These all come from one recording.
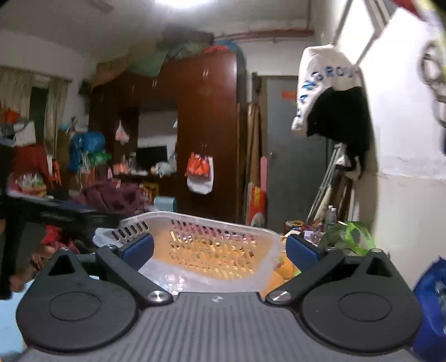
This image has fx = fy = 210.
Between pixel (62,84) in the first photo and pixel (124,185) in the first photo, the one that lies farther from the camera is pixel (62,84) in the first photo.
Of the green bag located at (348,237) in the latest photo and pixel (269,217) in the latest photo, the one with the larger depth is pixel (269,217) in the latest photo.
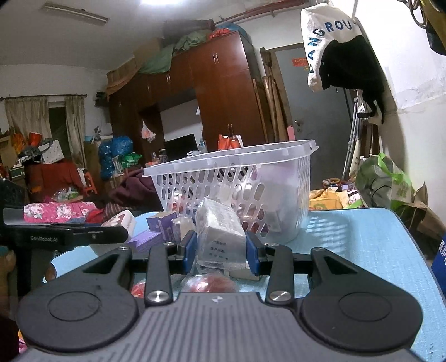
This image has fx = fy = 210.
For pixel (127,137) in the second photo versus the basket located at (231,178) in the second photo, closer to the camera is the basket located at (231,178) in the second photo.
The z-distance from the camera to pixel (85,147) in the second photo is 3.22 m.
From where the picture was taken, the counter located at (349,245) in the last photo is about 0.22 m away.
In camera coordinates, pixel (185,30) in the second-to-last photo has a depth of 2.41 m.
